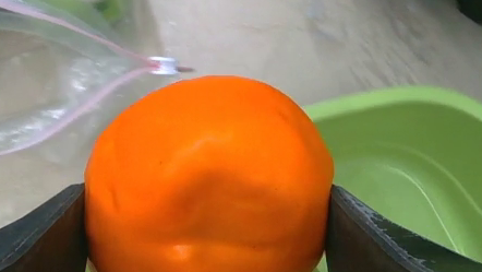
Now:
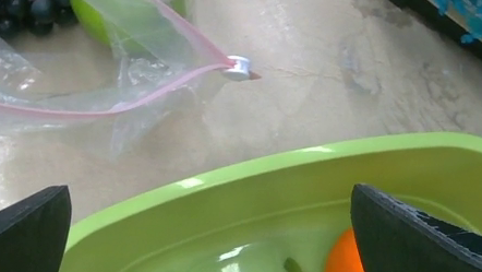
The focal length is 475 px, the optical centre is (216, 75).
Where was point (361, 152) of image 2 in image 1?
[319, 117]
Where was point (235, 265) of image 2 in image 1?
hidden
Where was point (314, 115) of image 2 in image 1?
[281, 69]
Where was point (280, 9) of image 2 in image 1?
out of view
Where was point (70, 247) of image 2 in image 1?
hidden
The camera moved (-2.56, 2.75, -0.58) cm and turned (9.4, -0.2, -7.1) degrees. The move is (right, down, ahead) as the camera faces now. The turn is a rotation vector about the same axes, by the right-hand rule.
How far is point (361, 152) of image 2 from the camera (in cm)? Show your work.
In image 1: (319, 117)
Lens distortion: small
Corrected for the turn = (319, 117) rotated by (-9.4, 0.2, 7.1) degrees = (313, 210)
Disparity in y = 210 - 152 = 58 px
Pixels from centre = 210 - 75 = 135 px
Depth = (focal length * move down - pixels from centre * move ahead) / disparity = (475 * 2.75 - 135 * (-0.58)) / 58 = (1306.25 - (-78.3)) / 58 = 1384.55 / 58 = 23.9 cm
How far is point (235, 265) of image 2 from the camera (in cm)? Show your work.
In image 1: hidden, so can't triangulate
Depth ~ 28.5 cm
